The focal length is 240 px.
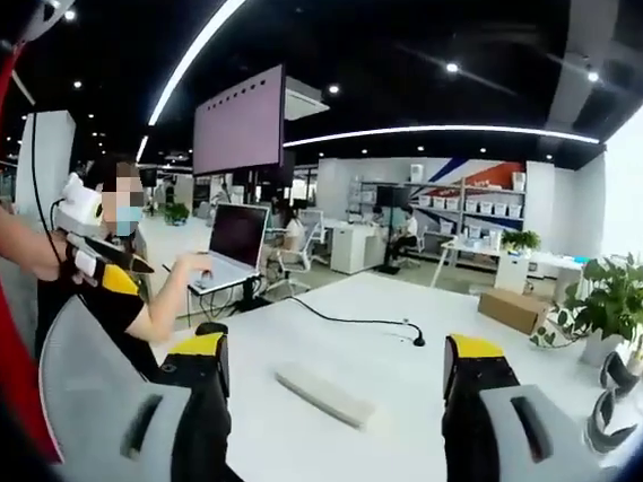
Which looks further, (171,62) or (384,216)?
(384,216)

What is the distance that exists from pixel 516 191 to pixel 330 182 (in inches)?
194.32

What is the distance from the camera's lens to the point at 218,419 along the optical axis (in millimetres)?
66

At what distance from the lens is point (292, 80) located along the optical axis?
111.08 inches

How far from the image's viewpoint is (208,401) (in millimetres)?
64

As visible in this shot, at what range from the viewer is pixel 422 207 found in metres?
5.990

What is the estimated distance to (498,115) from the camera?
293.4 centimetres

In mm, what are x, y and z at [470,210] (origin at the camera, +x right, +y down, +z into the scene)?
(3653, -724, 5007)

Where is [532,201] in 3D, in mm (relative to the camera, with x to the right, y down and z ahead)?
(4870, -863, 3843)

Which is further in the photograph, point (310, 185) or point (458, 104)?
point (310, 185)

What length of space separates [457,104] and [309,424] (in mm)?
4440

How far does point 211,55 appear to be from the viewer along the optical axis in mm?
2191

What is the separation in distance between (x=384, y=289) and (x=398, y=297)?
0.119 metres

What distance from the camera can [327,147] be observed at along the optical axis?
20.899ft

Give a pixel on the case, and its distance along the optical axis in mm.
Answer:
[324,395], 431 mm

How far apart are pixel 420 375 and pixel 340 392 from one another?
211 millimetres

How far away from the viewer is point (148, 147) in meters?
4.832

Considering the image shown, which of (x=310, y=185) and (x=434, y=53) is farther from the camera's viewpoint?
(x=310, y=185)
